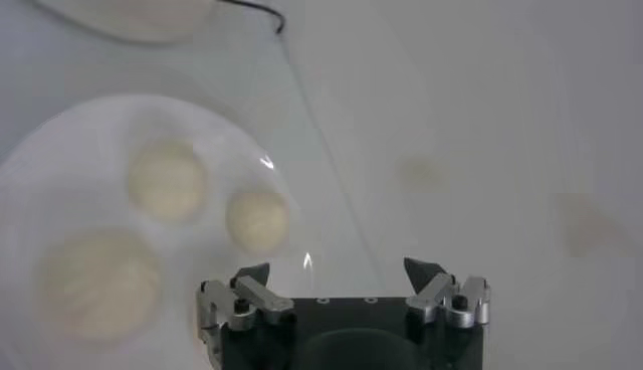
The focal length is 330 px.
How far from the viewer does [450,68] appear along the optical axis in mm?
478

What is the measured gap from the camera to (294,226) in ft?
1.512

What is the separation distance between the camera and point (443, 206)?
507 mm

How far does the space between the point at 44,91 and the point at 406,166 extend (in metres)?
0.453

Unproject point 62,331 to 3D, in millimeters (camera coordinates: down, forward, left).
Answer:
(99, 232, 185)

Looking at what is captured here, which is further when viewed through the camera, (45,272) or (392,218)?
(392,218)

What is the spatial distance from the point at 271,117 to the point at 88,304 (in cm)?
35.5

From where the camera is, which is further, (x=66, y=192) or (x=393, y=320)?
(x=66, y=192)

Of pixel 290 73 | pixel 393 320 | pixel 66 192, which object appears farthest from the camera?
pixel 290 73

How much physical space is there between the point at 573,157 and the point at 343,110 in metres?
0.343

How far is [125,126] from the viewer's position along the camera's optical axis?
1.032 feet

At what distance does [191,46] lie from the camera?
44.7 centimetres

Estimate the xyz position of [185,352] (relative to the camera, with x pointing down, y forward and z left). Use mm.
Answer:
(143, 291, 123)

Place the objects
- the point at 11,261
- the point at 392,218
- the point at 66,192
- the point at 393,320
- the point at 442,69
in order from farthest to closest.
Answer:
the point at 392,218 → the point at 442,69 → the point at 66,192 → the point at 11,261 → the point at 393,320

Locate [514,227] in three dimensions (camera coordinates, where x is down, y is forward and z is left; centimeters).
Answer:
(5.1, 45.6, -26.5)

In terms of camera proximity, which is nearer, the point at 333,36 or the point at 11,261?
the point at 11,261

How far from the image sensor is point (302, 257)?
451mm

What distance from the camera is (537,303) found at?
17.77 inches

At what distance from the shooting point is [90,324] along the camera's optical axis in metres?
0.246

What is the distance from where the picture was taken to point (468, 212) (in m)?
0.488

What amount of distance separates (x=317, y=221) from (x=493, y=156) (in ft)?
0.884

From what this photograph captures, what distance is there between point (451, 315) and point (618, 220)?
1.258ft

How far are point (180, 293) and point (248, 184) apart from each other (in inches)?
6.14
